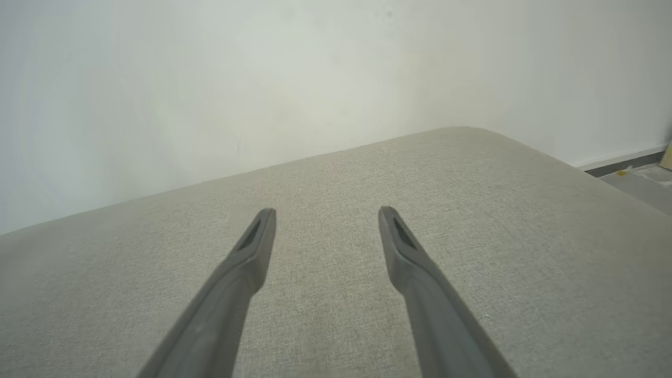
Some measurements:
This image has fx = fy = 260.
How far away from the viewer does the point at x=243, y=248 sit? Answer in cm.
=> It's roughly 8.7 cm from the lens.
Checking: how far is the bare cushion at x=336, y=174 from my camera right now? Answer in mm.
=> Its depth is about 364 mm.
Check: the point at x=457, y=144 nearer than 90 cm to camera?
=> Yes
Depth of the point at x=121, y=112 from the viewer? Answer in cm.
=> The camera is 52.0 cm from the point at x=121, y=112.
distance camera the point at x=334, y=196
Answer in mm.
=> The point at x=334, y=196 sits about 310 mm away.
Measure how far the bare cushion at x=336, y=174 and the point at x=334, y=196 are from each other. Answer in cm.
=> ~6.4 cm
